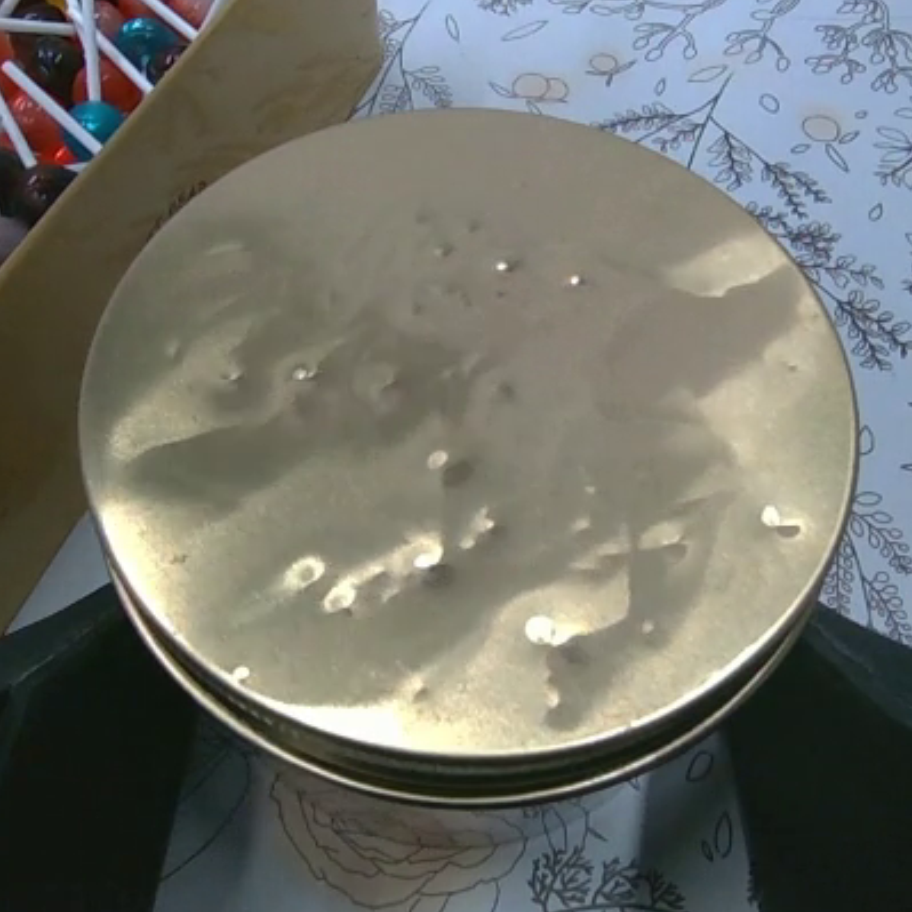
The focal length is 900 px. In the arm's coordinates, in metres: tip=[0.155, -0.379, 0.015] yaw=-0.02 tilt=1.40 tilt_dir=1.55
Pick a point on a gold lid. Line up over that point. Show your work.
Gold lid: at (467, 417)
Going straight down, the gripper lands at: (458, 569)
Error right in the picture ≈ 0.001 m
Error up in the picture ≈ -0.010 m, after correcting for the viewing angle (in raw pixels, the point is above the landing spot)
Picture right, in the arm's axes = (cos(yaw), sin(yaw)) = (cos(-0.02), sin(-0.02)) = (1.000, -0.020)
Picture up, in the arm's axes = (-sin(yaw), cos(yaw)) = (0.020, 1.000)
Move = error right × picture right + error up × picture up = 0.001 × (1.000, -0.020) + (-0.010) × (0.020, 1.000) = (0.001, -0.010) m
Goal = tip + move = (0.155, -0.379) + (0.001, -0.010) = (0.156, -0.389) m
Length of the move = √(0.001² + (-0.010)²) = 0.010 m
Lined up already (within 0.02 m)? 0.010 < 0.02, so yes
